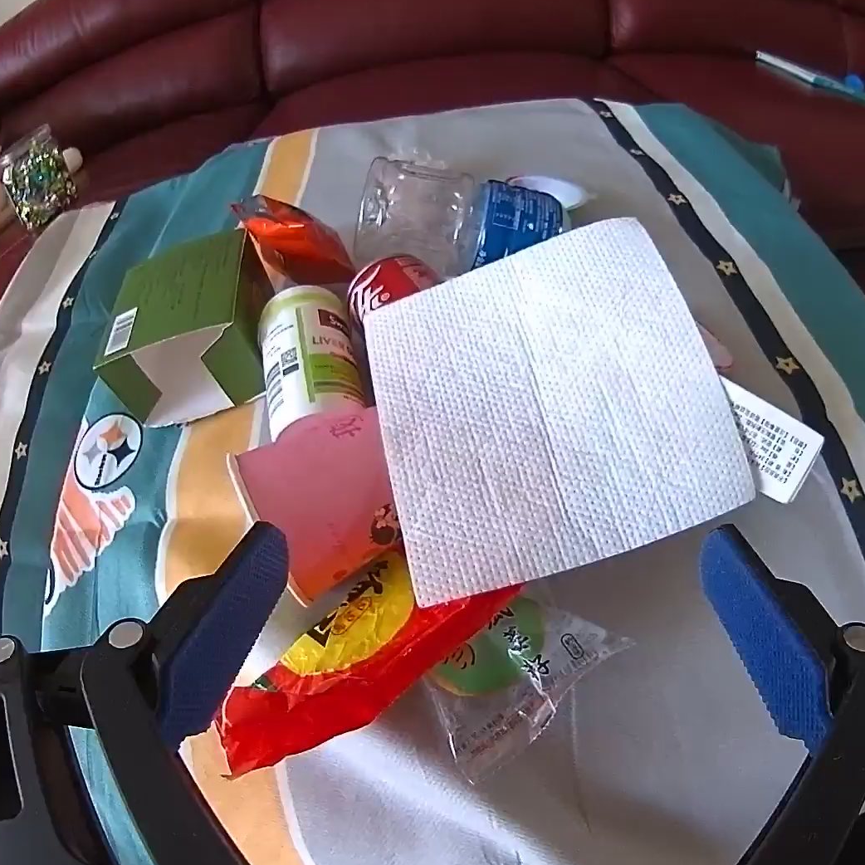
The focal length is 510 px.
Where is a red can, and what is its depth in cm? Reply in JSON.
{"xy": [393, 278], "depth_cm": 25.5}
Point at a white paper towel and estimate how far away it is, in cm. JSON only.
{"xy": [554, 409], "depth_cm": 19.7}
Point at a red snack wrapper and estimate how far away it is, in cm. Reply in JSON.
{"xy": [365, 634], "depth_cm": 17.7}
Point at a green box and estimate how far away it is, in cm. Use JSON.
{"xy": [181, 357], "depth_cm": 24.0}
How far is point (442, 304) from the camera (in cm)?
22.1
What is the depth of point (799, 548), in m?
0.213
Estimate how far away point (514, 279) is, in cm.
21.6
